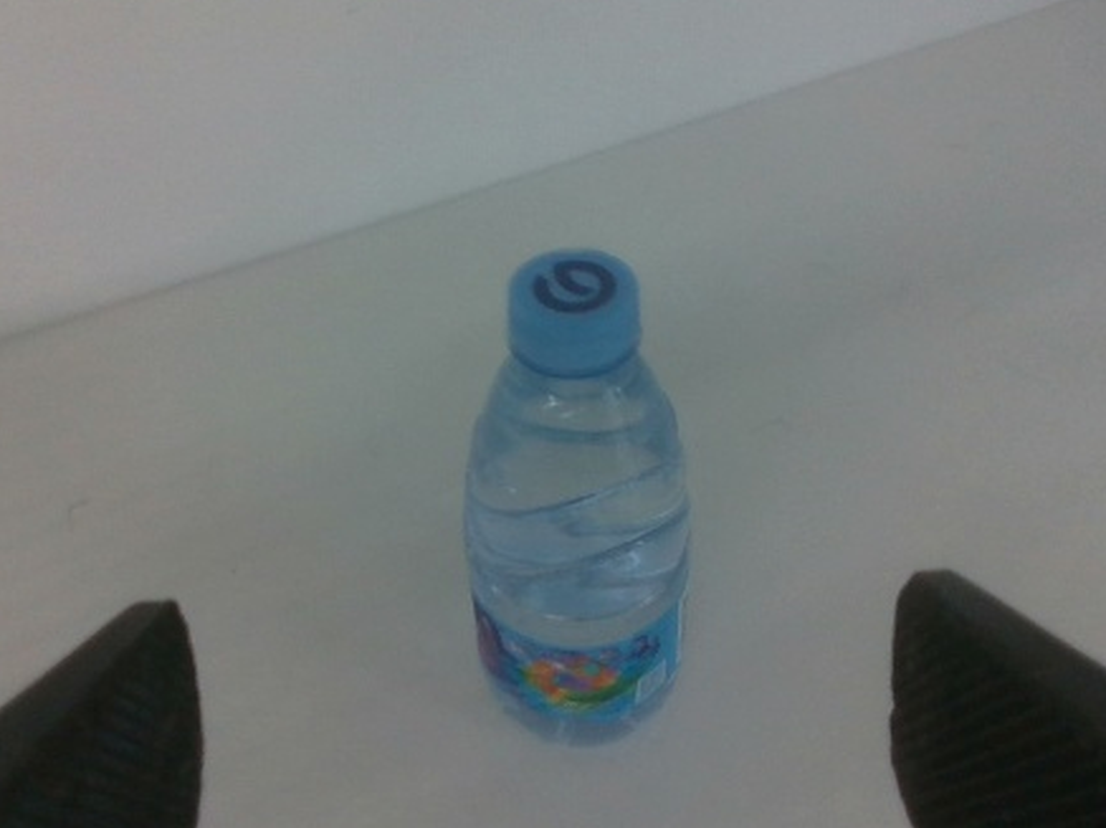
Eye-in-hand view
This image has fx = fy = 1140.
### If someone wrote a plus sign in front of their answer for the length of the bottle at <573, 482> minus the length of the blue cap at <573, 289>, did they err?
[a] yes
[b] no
[b] no

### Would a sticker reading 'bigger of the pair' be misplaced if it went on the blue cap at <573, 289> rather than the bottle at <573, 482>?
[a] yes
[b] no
[a] yes

